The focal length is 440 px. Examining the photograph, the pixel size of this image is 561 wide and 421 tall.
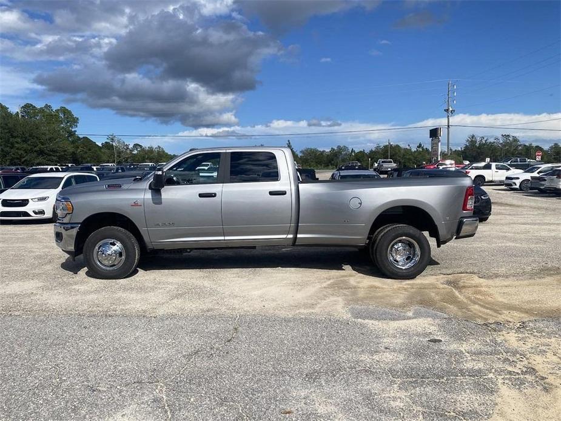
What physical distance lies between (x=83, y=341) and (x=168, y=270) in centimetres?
288

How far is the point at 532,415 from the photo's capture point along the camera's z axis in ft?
10.2

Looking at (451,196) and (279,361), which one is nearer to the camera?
(279,361)

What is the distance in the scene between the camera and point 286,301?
5688 millimetres

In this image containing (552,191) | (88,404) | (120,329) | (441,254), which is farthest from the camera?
(552,191)

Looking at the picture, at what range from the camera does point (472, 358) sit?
401 cm

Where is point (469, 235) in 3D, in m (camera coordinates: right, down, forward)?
(2.90, 0.39, 6.80)

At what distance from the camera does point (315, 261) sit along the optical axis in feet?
25.9

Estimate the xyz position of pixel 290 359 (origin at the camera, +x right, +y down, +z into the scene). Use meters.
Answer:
(0.09, 1.35, 4.03)

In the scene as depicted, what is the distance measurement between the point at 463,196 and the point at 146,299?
4785mm

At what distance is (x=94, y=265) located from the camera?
21.9 feet

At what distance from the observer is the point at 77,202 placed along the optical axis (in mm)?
6621

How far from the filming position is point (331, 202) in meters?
6.57

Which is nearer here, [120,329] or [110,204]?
[120,329]

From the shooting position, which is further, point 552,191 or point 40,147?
point 40,147

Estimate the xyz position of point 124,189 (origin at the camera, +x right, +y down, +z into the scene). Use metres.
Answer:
(-2.36, -0.32, 6.69)

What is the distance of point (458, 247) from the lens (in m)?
9.04

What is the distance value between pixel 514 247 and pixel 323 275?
4544 millimetres

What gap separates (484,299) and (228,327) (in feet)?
10.8

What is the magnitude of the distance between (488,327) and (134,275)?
511 centimetres

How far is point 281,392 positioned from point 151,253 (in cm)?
482

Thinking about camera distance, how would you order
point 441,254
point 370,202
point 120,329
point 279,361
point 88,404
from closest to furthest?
point 88,404, point 279,361, point 120,329, point 370,202, point 441,254

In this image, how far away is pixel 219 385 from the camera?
3572 mm
